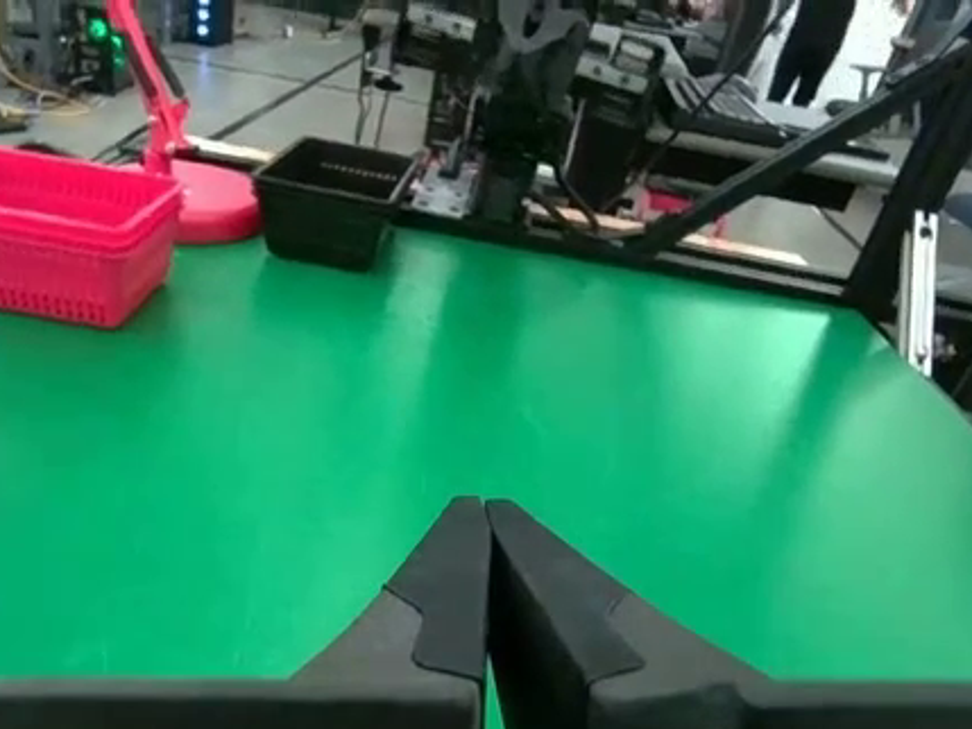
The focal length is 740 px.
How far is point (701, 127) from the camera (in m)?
0.996
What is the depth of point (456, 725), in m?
0.036
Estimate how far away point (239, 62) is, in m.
5.171
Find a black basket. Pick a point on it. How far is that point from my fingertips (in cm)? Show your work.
Where the fingertips would meet: pixel (479, 542), depth ≈ 11.0 cm
Black basket: pixel (334, 200), depth ≈ 55.1 cm
Forward = object depth - fingertip depth = 55.1 - 11.0 = 44.1 cm
Right of the fingertips ≈ -6.8 cm
Down from the fingertips ≈ -18.0 cm
Total distance = √(forward² + right² + down²) = √(44.1² + (-6.8)² + (-18.0)²) = 48.1 cm
